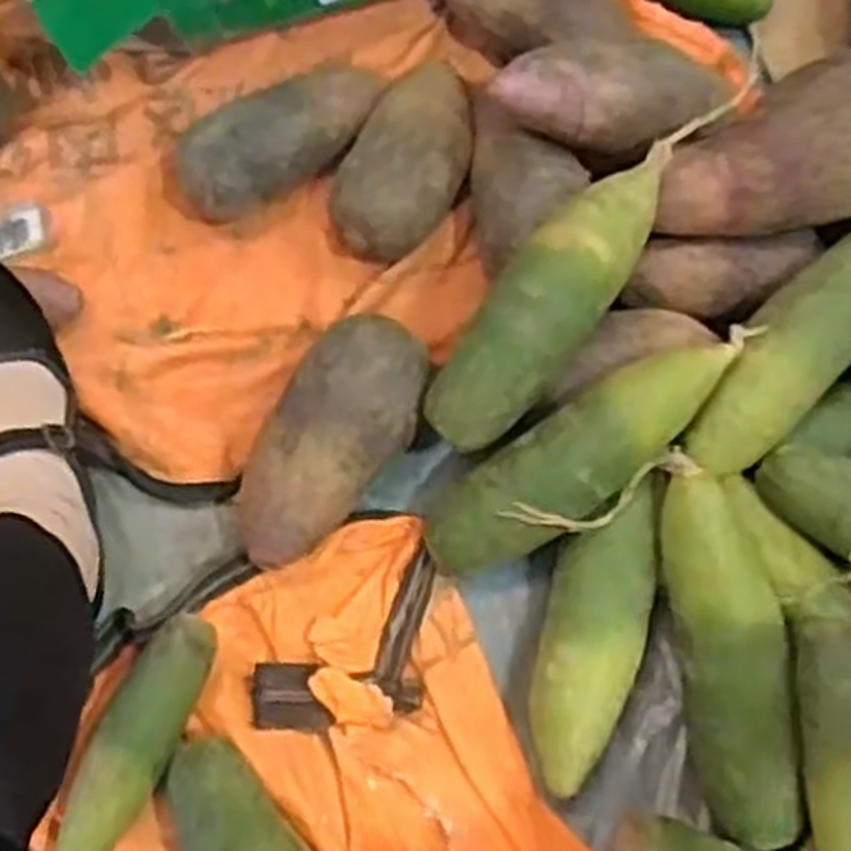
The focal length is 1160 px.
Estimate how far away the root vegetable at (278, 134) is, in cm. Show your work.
Edges: (175, 187), (386, 80)
Physical size ≈ 15.5 cm
Size in the image = √((386 − 175)² + (187 − 80)²) = 237 px
Depth = focal length × physical size ÷ size in the image = 1160 × 15.5 ÷ 237 = 75.9 cm
